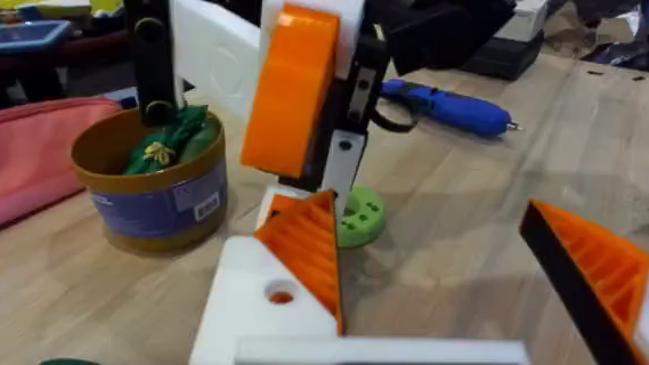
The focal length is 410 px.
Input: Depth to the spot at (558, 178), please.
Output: 49.9 centimeters.
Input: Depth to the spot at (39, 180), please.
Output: 45.9 centimeters.
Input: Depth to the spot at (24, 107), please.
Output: 46.6 centimeters.
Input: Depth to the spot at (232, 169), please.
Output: 52.7 centimeters.
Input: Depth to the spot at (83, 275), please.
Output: 38.6 centimeters.
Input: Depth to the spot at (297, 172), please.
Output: 14.9 centimeters.
